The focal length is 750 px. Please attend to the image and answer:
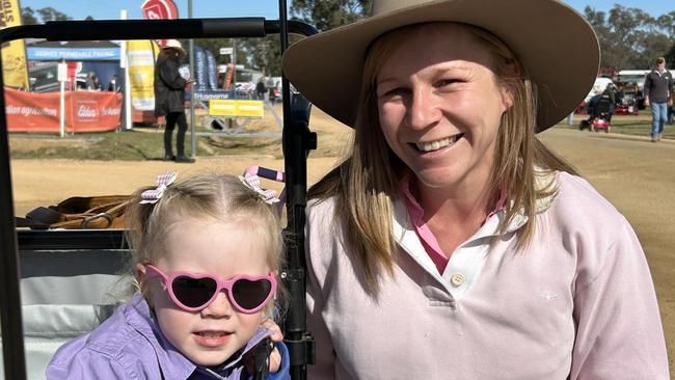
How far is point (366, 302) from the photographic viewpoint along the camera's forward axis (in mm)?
1697

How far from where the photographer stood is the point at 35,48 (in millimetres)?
24125

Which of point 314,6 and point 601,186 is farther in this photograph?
point 314,6

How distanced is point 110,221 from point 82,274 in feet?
0.79

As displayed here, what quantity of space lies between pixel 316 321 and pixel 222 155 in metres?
11.7

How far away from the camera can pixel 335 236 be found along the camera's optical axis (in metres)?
1.77

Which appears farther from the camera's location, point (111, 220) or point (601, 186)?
point (601, 186)

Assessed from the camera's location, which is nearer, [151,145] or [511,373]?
[511,373]

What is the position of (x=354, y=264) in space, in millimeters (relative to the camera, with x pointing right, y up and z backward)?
(40, -172, -1731)

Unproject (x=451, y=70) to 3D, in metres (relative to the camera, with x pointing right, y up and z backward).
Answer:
(0.24, 0.25, -1.56)

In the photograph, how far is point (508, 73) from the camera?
1.69 metres

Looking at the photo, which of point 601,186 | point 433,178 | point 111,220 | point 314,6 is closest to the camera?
point 433,178

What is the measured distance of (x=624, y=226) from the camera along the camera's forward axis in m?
1.63

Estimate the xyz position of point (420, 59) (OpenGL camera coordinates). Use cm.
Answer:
(17, 28, -158)

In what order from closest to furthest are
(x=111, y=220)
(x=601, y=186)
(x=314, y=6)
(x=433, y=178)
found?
(x=433, y=178) → (x=111, y=220) → (x=601, y=186) → (x=314, y=6)

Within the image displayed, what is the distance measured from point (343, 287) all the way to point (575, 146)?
13.3m

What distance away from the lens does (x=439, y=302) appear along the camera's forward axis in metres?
1.65

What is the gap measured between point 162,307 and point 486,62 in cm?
86

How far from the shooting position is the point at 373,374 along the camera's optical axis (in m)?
1.70

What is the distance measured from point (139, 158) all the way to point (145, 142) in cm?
276

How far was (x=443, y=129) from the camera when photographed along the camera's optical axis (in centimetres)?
156

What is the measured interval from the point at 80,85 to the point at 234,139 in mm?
12009

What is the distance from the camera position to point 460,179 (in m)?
1.64
